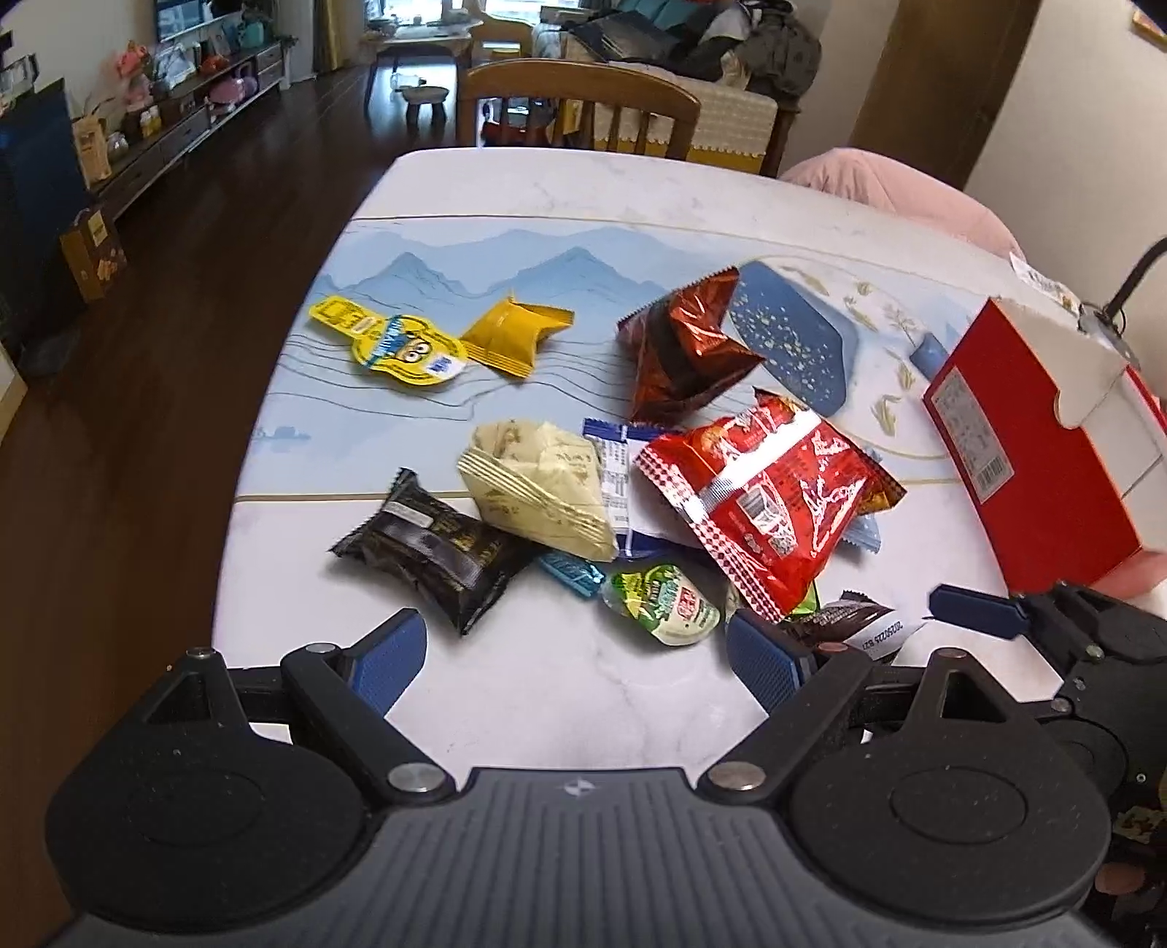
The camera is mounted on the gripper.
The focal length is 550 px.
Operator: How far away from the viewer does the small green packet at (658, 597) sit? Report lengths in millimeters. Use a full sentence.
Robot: The estimated depth of the small green packet at (658, 597) from the camera is 229 mm.
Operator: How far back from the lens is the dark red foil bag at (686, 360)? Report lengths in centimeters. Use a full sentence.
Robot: From the viewpoint of this photo, the dark red foil bag at (686, 360) is 26.9 cm away.
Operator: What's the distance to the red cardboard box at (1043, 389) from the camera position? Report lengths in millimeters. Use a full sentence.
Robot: Along the camera's viewing axis, the red cardboard box at (1043, 389) is 248 mm out.
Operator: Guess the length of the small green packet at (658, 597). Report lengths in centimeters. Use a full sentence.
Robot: In real life, the small green packet at (658, 597) is about 4.8 cm long.
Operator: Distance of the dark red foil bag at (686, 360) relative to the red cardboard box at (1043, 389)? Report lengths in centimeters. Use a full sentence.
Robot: The distance from the red cardboard box at (1043, 389) to the dark red foil bag at (686, 360) is 24.0 cm.
